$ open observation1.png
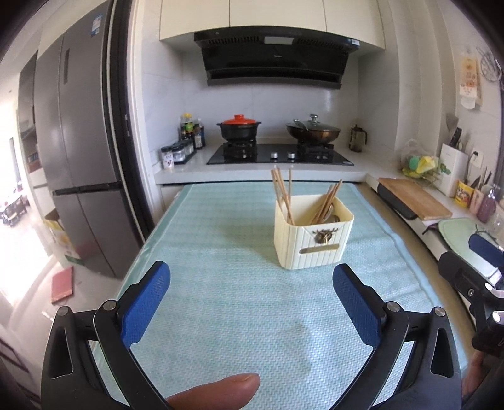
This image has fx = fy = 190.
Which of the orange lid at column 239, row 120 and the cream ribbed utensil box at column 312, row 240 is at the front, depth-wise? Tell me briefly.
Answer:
The cream ribbed utensil box is nearer the lens.
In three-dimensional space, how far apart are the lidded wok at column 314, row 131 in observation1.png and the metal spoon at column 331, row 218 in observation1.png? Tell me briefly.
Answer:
About 61.3 centimeters apart.
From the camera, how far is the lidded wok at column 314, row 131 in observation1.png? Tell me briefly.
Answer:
The camera is 89.8 centimeters from the lidded wok at column 314, row 131 in observation1.png.
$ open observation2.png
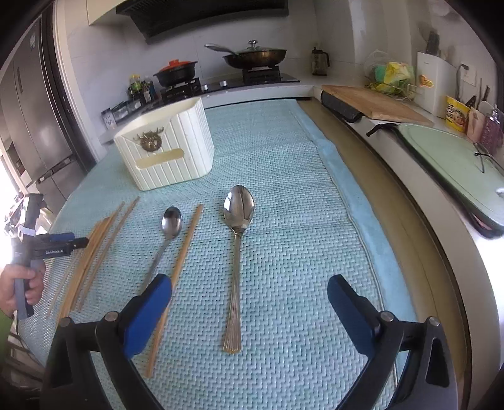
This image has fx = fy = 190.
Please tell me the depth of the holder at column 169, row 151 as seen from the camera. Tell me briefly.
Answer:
Its depth is about 29.2 centimeters.
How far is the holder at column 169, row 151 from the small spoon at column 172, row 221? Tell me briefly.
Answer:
Straight line: 12.8 centimeters.
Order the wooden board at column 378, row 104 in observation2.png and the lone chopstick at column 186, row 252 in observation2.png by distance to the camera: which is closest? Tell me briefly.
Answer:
The lone chopstick, I think.
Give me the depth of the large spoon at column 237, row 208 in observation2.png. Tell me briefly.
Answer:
The camera is 24.5 centimeters from the large spoon at column 237, row 208 in observation2.png.
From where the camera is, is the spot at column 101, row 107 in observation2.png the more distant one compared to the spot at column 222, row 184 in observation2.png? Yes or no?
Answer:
Yes.
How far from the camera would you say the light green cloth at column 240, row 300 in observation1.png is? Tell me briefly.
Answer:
Depth: 36.4 centimeters.
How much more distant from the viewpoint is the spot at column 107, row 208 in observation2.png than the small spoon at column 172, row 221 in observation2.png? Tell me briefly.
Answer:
The spot at column 107, row 208 in observation2.png is 8.9 centimeters farther back.
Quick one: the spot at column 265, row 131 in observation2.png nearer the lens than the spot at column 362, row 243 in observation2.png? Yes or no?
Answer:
No.
